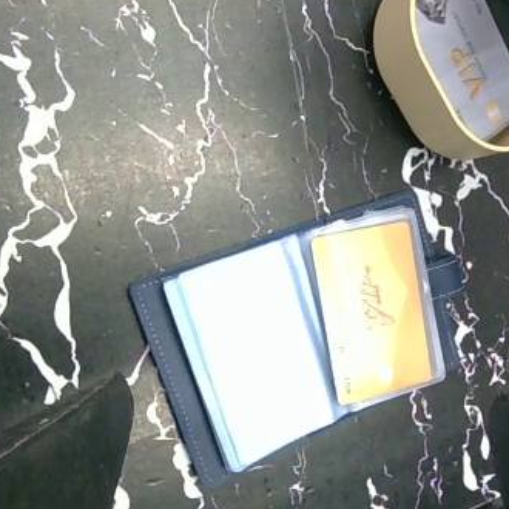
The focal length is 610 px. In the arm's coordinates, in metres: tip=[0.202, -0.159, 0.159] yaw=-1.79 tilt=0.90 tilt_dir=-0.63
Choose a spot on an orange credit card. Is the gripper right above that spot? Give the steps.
Orange credit card: pixel (364, 266)
Going straight down, the gripper lands at: (174, 340)
Offset right in the image ~ 0.094 m
Offset up in the image ~ 0.034 m
Image right, in the arm's axes = (cos(yaw), sin(yaw)) = (cos(-1.79), sin(-1.79)) = (-0.217, -0.976)
Image up, in the arm's axes = (-sin(yaw), cos(yaw)) = (0.976, -0.217)
Move = offset right * image right + offset up * image up = 0.094 * (-0.217, -0.976) + 0.034 * (0.976, -0.217) = (0.013, -0.099) m
Goal = tip + move = (0.202, -0.159) + (0.013, -0.099) = (0.215, -0.258) m
Distance to move = sqrt(0.013**2 + (-0.099)**2) = 0.100 m
Lined up (within 0.02 m)? 0.100 >= 0.02, so no
